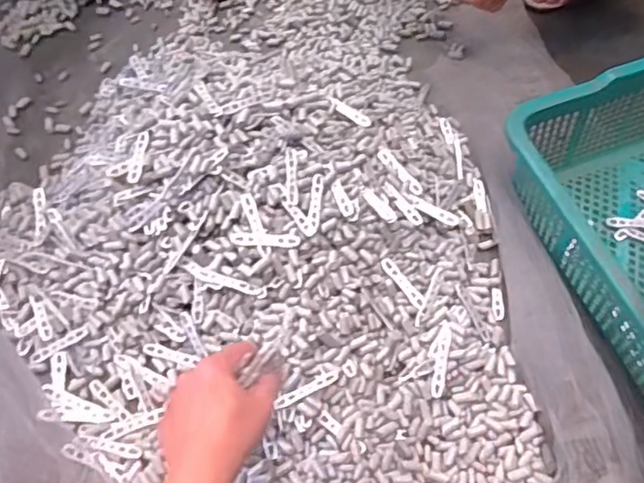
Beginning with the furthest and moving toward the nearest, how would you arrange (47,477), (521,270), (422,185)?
1. (422,185)
2. (521,270)
3. (47,477)

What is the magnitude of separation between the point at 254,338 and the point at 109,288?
167 millimetres

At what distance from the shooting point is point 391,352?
0.597m

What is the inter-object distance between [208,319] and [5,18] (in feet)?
2.117

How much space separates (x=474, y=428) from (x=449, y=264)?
0.562 ft

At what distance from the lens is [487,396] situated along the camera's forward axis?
56.7cm

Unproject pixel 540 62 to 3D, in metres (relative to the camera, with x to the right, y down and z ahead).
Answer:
(0.302, -0.248, 0.775)

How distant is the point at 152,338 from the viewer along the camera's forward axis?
633 millimetres

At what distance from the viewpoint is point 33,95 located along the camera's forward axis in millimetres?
858

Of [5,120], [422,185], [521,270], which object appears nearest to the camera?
[521,270]

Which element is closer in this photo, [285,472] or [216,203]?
[285,472]

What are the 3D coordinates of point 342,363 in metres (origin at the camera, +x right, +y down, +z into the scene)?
(0.022, 0.122, 0.590)

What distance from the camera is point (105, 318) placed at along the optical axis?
63.5cm

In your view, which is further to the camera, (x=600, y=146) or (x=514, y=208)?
(x=600, y=146)

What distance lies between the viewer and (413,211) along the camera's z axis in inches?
25.21

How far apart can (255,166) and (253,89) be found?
0.108 meters

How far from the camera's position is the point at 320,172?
2.071 ft

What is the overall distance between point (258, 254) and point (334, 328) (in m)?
0.107

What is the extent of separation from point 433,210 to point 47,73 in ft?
1.994

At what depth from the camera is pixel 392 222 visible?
62.6 cm

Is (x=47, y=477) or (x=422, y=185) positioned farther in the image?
(x=422, y=185)

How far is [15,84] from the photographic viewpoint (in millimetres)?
868

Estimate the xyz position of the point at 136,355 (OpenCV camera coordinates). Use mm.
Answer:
(-189, 117, 628)
